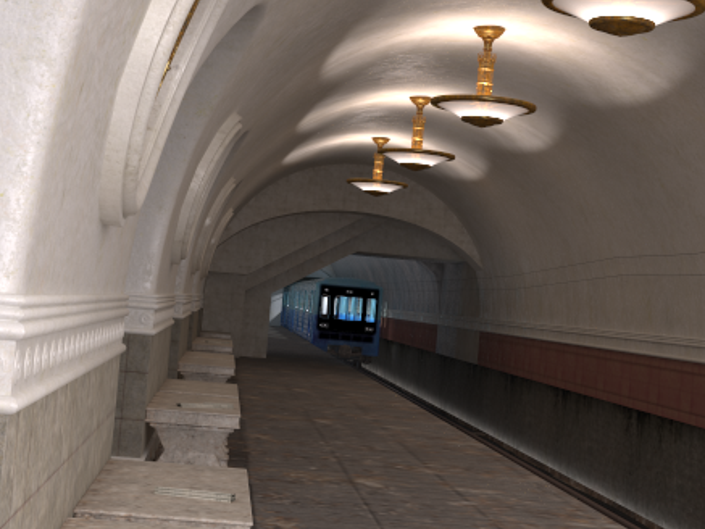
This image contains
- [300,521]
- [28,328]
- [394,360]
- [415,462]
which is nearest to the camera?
[28,328]

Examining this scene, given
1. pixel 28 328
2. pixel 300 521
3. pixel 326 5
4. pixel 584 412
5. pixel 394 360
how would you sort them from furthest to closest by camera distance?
pixel 394 360
pixel 584 412
pixel 326 5
pixel 300 521
pixel 28 328

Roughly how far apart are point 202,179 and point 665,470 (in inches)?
337

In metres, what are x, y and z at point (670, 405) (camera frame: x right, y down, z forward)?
(3.62, 1.60, 16.44)

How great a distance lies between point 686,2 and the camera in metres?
8.51

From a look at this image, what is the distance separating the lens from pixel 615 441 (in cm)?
1891

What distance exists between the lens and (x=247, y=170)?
61.7 feet

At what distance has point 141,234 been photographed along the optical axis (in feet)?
29.9

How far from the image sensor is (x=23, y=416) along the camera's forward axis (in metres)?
3.38

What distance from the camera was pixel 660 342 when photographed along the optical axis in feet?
55.4

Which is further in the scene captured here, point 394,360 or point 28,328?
point 394,360

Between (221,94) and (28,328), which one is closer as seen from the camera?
(28,328)

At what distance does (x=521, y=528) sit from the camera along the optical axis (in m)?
8.86

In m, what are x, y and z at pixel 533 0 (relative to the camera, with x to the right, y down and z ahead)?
(1.56, -2.27, 12.27)

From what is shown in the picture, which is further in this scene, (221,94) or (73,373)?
(221,94)

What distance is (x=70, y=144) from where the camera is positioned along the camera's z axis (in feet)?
11.6

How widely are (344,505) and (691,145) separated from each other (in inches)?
256

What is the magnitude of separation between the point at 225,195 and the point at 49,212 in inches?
512

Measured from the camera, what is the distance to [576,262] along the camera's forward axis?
2064 centimetres

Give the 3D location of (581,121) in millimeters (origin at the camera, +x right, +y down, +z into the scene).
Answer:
(2608, -1629, 16290)

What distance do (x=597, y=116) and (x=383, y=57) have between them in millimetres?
2601

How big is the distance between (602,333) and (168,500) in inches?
584

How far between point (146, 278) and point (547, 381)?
14303 millimetres
